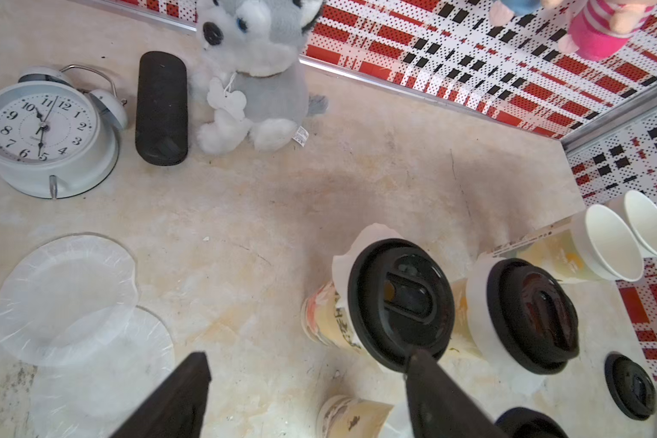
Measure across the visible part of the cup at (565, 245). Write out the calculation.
Real span ≈ 7.7 cm
Endpoints: (565, 218), (567, 283)
Span in the image = sqrt((567 - 565)^2 + (283 - 218)^2) = 65 px
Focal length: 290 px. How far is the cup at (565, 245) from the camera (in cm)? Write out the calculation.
Distance = focal length * real span / span in the image = 290 * 7.7 / 65 = 34.4 cm
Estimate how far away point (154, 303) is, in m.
0.317
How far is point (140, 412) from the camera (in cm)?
6.8
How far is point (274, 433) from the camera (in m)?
0.308
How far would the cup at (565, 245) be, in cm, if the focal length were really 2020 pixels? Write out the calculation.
Distance = focal length * real span / span in the image = 2020 * 7.7 / 65 = 239.3 cm
